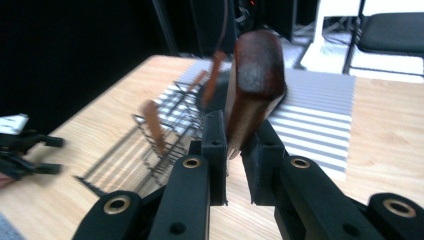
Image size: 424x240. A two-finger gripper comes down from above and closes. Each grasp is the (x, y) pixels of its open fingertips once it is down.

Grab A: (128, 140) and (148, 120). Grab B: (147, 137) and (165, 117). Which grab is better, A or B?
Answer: B

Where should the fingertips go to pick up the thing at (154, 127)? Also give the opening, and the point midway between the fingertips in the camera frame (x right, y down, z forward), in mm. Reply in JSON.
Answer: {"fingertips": [[133, 144], [170, 108]], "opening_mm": 58, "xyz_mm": [-63, 6, 235]}

